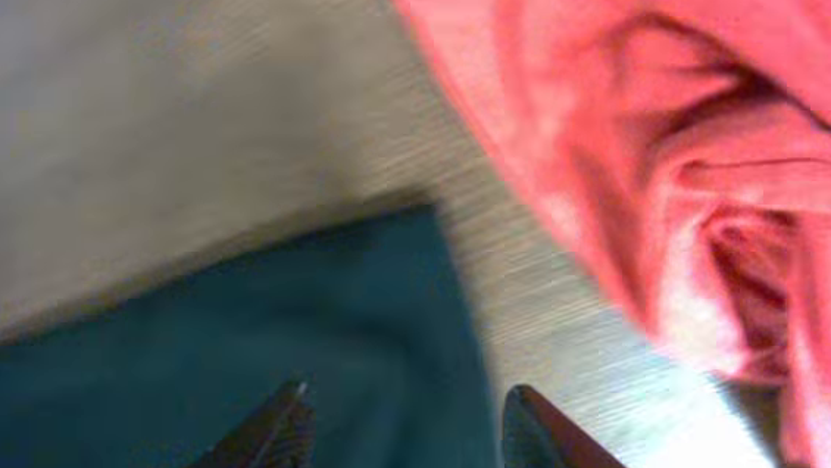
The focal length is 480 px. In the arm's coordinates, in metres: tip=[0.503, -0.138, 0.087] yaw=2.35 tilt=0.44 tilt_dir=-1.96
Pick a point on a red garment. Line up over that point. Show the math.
Red garment: at (664, 91)
Where the gripper would land: (447, 321)
Error right in the image ~ 0.063 m
Error up in the image ~ 0.074 m
Image right, in the arm's axes = (cos(yaw), sin(yaw)) = (cos(2.35), sin(2.35)) = (-0.703, 0.711)
Image up, in the arm's axes = (-sin(yaw), cos(yaw)) = (-0.711, -0.703)
Move = error right * image right + error up * image up = 0.063 * (-0.703, 0.711) + 0.074 * (-0.711, -0.703) = (-0.097, -0.007) m
New position = tip + move = (0.503, -0.138) + (-0.097, -0.007) = (0.406, -0.145) m
Length of the move = sqrt((-0.097)**2 + (-0.007)**2) = 0.097 m
Already lined up (within 0.02 m)? 0.097 >= 0.02, so no
